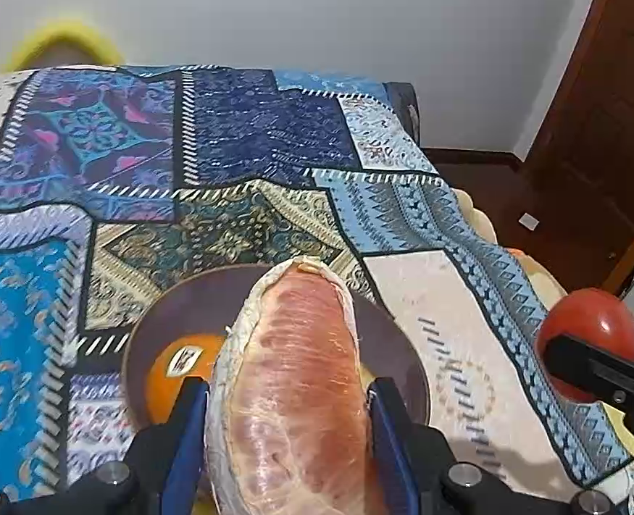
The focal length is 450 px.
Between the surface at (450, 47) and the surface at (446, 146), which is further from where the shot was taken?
The surface at (446, 146)

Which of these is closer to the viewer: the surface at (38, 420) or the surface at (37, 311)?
The surface at (38, 420)

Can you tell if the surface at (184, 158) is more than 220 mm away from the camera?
Yep

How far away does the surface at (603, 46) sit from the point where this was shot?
1564 mm

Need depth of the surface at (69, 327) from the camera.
261 mm

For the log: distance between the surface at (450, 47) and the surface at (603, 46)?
803 mm

